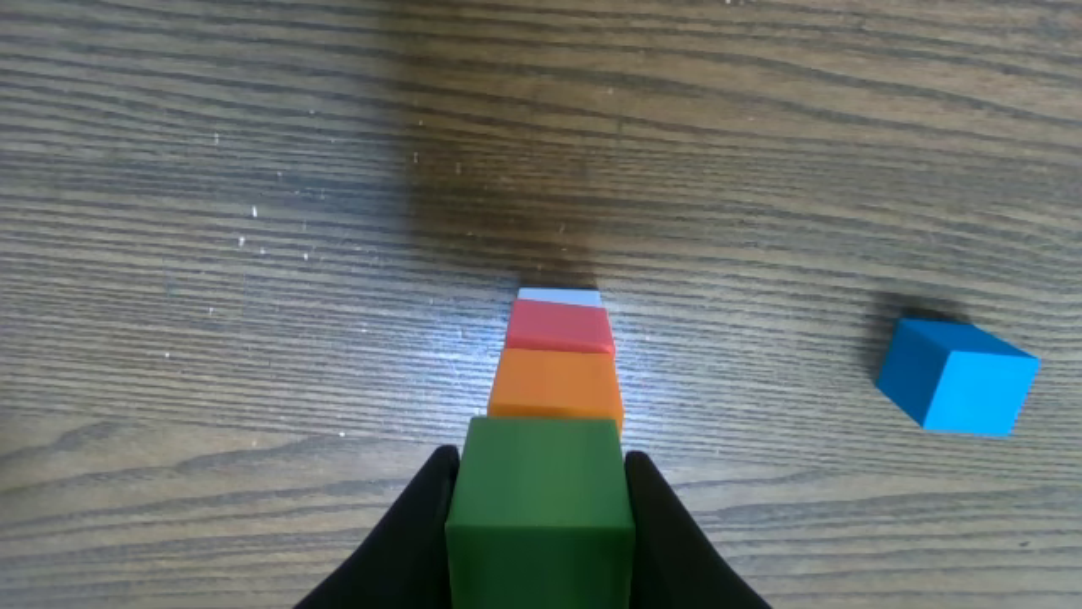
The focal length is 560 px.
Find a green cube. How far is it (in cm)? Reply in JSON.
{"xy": [541, 498], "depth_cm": 8.0}
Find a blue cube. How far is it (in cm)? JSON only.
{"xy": [956, 376], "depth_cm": 15.7}
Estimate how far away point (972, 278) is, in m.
0.17
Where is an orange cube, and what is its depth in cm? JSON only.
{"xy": [558, 388], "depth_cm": 11.2}
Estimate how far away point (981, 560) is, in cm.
21.0
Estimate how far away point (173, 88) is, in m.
0.16
